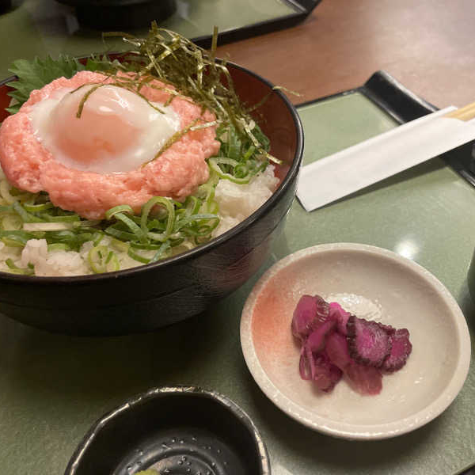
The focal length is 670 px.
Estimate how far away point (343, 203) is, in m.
0.357
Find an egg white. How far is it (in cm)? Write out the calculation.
Location: (108, 108)
Edge pixels: (30, 120), (176, 131)
Apparent span = √((176 - 30)² + (131 - 120)²) = 146 px
Physical span ≈ 6.2 cm
Depth = focal length × physical span / apparent span = 670 × 6.2 / 146 = 28.5 cm
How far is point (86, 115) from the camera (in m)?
0.276
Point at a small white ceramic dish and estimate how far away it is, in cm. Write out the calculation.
Location: (367, 300)
Edge pixels: (245, 306), (467, 371)
Apparent span = √((467 - 245)² + (371 - 306)²) = 231 px
Physical span ≈ 9.7 cm
Depth = focal length × physical span / apparent span = 670 × 9.7 / 231 = 28.1 cm
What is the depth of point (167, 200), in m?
0.269
